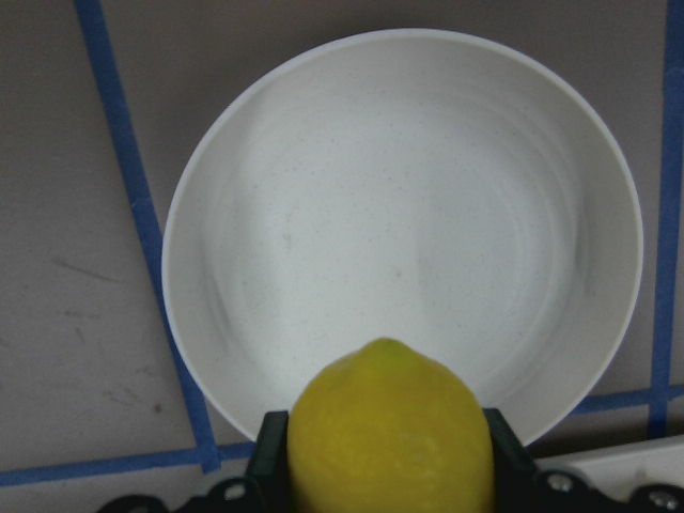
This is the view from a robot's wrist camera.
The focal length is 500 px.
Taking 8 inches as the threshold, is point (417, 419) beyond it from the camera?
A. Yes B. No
B. No
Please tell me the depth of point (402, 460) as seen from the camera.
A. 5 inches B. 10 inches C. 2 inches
A. 5 inches
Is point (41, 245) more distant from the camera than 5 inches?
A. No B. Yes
B. Yes
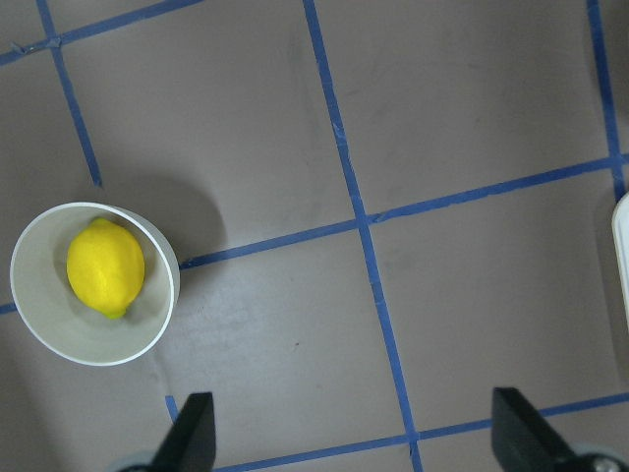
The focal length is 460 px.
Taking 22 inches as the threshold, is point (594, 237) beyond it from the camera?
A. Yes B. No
B. No
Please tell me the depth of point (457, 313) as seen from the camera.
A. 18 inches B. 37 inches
A. 18 inches
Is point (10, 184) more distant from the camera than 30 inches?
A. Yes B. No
B. No
